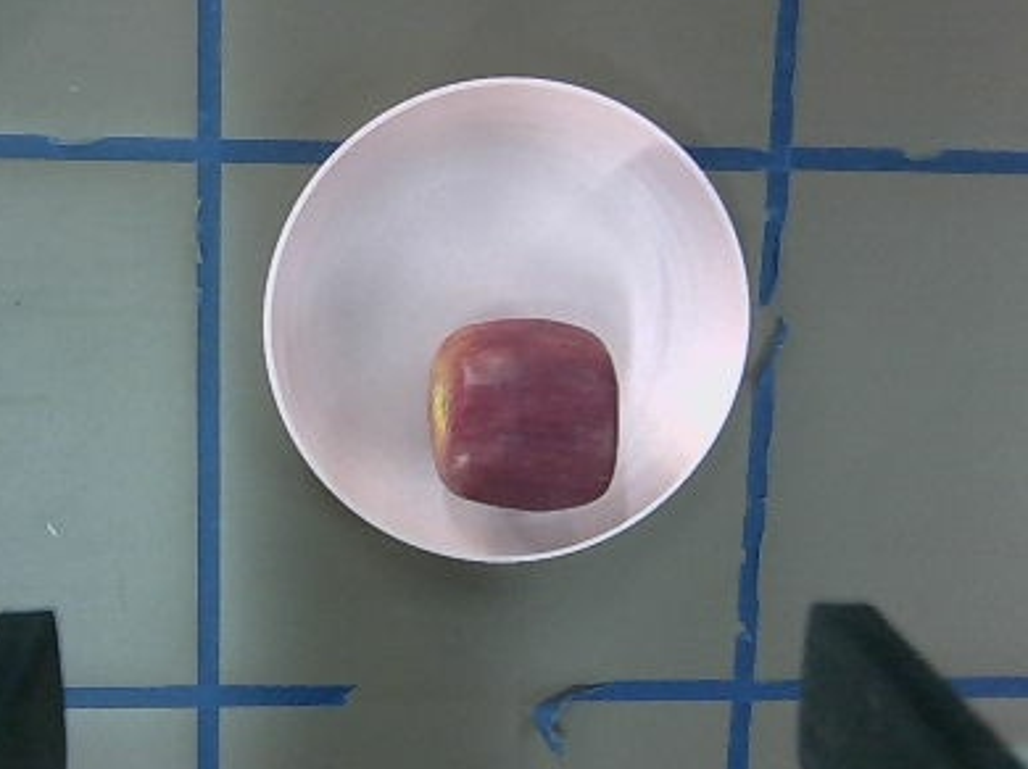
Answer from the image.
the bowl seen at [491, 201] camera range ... 51 cm
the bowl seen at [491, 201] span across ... 19 cm
